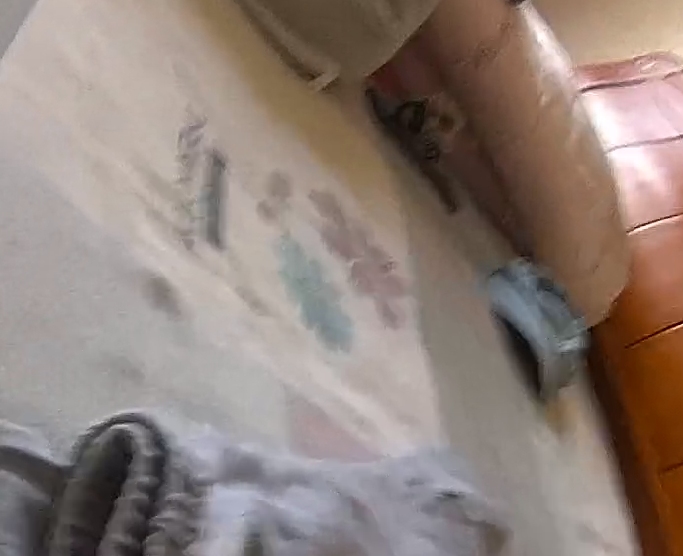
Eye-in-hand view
Input: For this image, determine the depth of the surface at x=191, y=224.
Output: The camera is separated from the surface at x=191, y=224 by 306 mm.
Input: Can you tell if the surface at x=642, y=117 is closer to the camera than the surface at x=59, y=253? Write 1 for yes and 0 for no.
Output: 0
Input: Of the two, the surface at x=513, y=240 and the surface at x=404, y=304, which one is farther back?
Output: When the surface at x=513, y=240 and the surface at x=404, y=304 are compared by camera distance, the farther is the surface at x=513, y=240.
Input: ok so the surface at x=300, y=178 and the surface at x=42, y=422, which one is further away from the camera in this shot
Output: Between the surface at x=300, y=178 and the surface at x=42, y=422, the greater distance from the camera belongs to the surface at x=300, y=178.
Input: Can you estimate how far the surface at x=404, y=304 is from the surface at x=300, y=178?
Output: As the crow flies, the surface at x=300, y=178 to the surface at x=404, y=304 is 120 mm.
